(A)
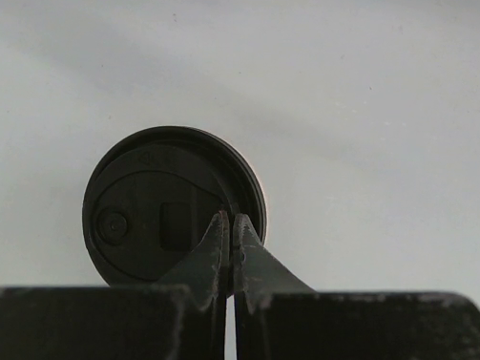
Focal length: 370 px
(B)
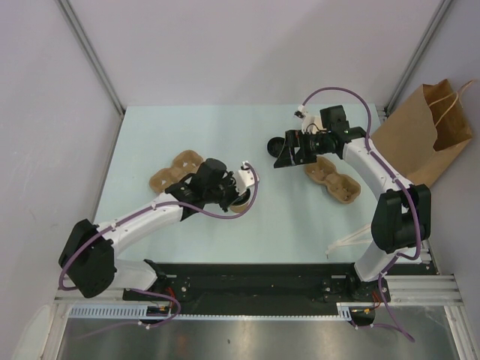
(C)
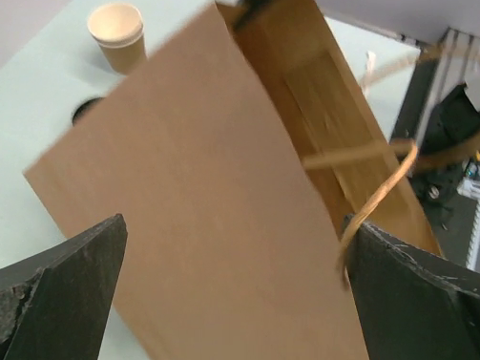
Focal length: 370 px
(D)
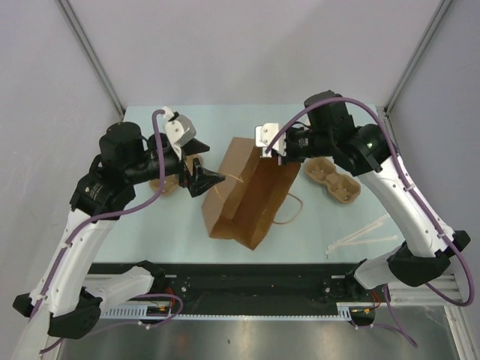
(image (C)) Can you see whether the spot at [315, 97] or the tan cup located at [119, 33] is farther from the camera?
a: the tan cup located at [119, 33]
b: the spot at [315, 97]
a: the tan cup located at [119, 33]
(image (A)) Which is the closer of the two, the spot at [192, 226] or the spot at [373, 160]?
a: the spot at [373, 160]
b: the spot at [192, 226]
b: the spot at [192, 226]
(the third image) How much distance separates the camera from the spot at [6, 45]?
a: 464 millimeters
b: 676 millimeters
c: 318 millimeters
b: 676 millimeters
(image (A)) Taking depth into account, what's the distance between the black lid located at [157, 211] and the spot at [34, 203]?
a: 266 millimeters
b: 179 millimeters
b: 179 millimeters
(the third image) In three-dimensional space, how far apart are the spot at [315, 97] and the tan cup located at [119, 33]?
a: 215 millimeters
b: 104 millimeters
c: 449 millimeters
c: 449 millimeters
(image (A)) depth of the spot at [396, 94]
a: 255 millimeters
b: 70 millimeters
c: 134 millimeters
a: 255 millimeters
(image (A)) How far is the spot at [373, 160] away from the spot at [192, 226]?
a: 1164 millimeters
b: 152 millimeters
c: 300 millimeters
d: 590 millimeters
b: 152 millimeters
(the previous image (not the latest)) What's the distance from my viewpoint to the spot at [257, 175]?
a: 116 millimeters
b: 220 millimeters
b: 220 millimeters
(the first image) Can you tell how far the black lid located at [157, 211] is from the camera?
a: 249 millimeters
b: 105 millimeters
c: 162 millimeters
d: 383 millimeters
c: 162 millimeters
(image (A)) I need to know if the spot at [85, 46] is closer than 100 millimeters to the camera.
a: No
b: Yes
a: No
